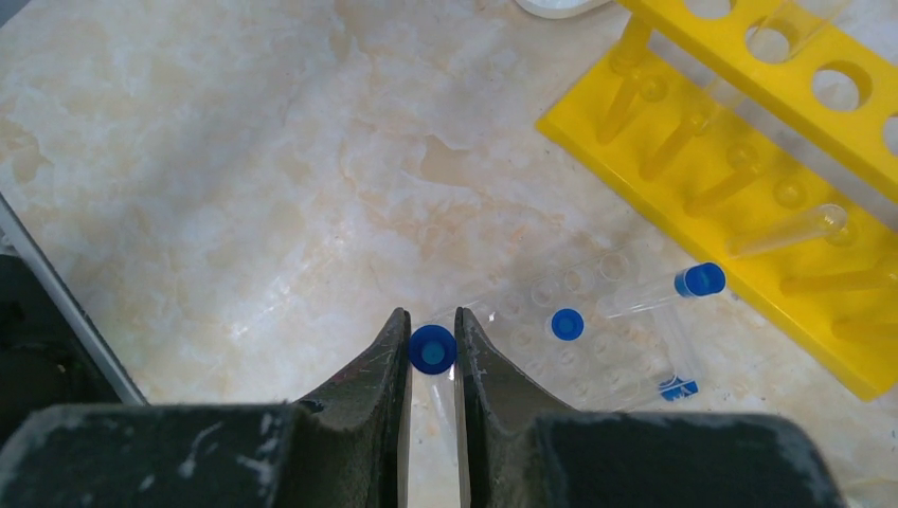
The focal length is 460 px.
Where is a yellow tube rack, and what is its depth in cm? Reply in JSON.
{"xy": [731, 185], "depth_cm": 23.0}
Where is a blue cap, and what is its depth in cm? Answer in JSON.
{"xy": [431, 343], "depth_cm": 12.2}
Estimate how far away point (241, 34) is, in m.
0.32
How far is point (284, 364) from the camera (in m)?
0.28
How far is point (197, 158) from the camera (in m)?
0.31
